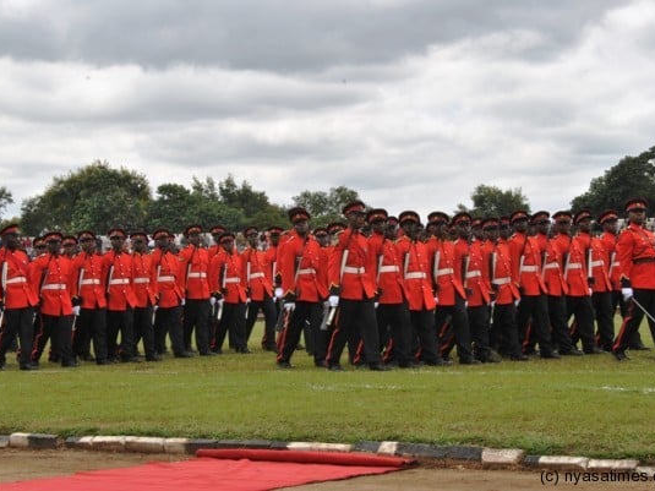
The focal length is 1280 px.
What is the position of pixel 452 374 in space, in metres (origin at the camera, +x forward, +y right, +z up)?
(15.98, 1.56, -1.60)

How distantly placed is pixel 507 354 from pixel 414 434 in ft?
30.4

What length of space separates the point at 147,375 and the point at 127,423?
5403 millimetres

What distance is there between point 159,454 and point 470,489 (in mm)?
3303

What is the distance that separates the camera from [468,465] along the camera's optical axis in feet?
32.3

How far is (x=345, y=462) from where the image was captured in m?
10.0

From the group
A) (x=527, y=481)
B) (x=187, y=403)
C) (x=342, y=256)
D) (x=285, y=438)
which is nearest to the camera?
(x=527, y=481)

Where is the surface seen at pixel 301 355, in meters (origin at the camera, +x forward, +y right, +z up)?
(21.61, -0.43, -1.86)

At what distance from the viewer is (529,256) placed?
19485 millimetres

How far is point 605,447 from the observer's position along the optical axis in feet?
31.5

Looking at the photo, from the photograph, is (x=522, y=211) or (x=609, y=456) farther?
(x=522, y=211)

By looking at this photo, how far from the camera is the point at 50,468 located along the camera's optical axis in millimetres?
10441

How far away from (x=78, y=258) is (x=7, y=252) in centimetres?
182

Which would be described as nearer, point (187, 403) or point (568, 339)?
point (187, 403)

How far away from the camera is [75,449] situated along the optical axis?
11543 millimetres

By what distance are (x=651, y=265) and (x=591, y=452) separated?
8529 mm

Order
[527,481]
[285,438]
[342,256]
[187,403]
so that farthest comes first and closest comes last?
[342,256] → [187,403] → [285,438] → [527,481]

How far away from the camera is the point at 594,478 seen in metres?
9.03

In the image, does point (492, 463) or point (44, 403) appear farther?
point (44, 403)

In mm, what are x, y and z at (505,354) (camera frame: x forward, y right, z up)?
(19780, 2739, -1681)

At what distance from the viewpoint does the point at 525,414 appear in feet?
36.8

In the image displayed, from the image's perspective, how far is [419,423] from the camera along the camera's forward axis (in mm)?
11145

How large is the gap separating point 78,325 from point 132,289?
3.59ft
